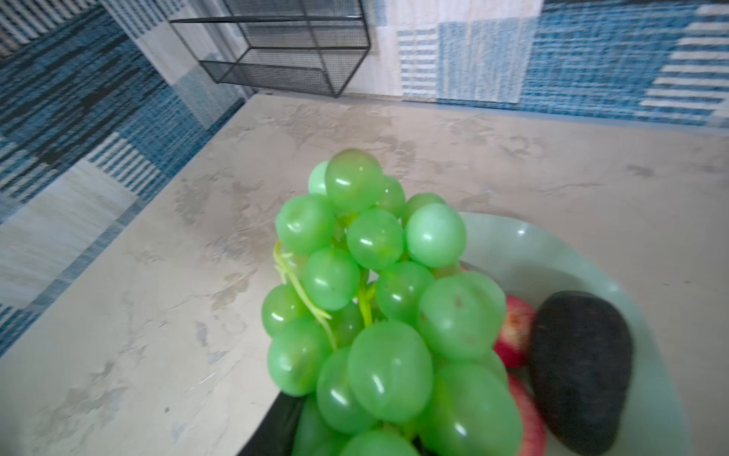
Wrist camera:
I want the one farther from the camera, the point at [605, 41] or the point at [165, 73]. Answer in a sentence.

The point at [165, 73] is the farther one.

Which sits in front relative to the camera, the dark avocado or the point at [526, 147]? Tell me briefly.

The dark avocado.

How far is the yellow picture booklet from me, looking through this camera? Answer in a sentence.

This photo doesn't show any yellow picture booklet.

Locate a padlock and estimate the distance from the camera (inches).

I can't see the padlock here.

